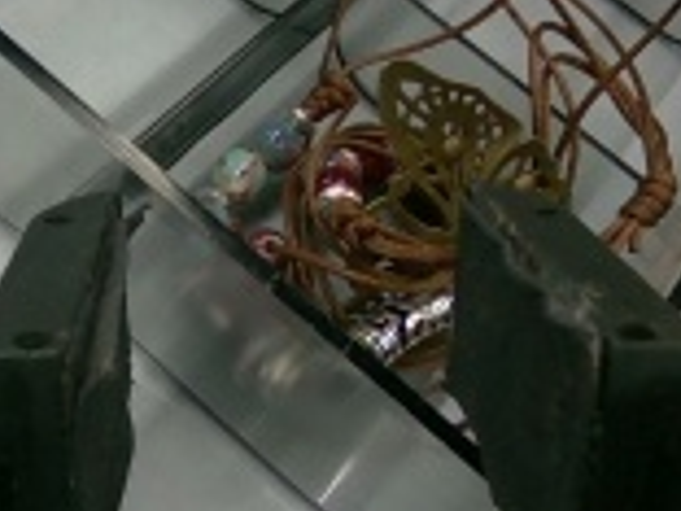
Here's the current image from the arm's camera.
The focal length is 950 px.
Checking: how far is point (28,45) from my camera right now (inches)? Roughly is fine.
Looks like 6 inches.

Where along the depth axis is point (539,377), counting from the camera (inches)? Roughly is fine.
I'd estimate 3 inches.

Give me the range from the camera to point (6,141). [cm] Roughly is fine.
11 centimeters.

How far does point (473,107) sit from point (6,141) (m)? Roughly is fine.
It comes to 0.06 meters.

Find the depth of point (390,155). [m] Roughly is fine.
0.14 meters or so.

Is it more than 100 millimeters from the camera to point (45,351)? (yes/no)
No

